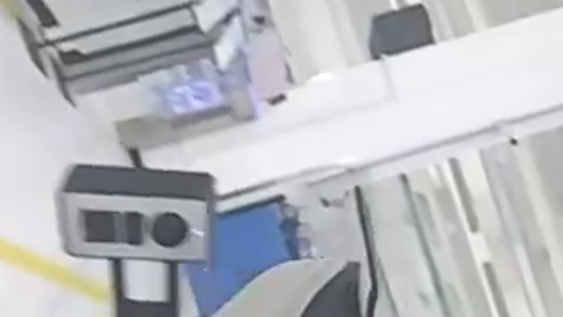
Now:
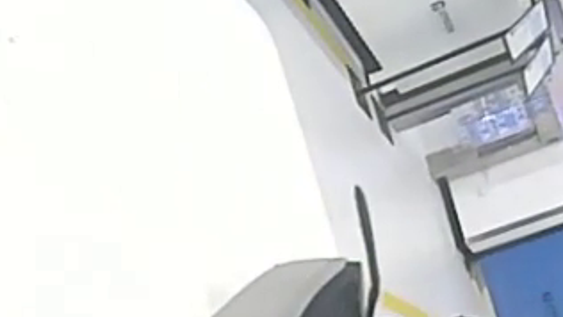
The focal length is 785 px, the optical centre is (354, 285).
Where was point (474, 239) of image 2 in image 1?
hidden
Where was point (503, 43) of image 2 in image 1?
[191, 14]
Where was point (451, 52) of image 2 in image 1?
[137, 16]
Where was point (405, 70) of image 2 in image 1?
[86, 29]
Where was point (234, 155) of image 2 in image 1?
out of view
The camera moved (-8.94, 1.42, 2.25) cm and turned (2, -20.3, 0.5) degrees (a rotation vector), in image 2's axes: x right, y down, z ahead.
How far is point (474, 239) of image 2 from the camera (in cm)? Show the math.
In image 1: hidden, so can't triangulate
Estimated depth: about 361.2 cm
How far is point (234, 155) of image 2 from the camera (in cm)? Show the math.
In image 1: out of view, so can't triangulate
Estimated depth: about 58.4 cm
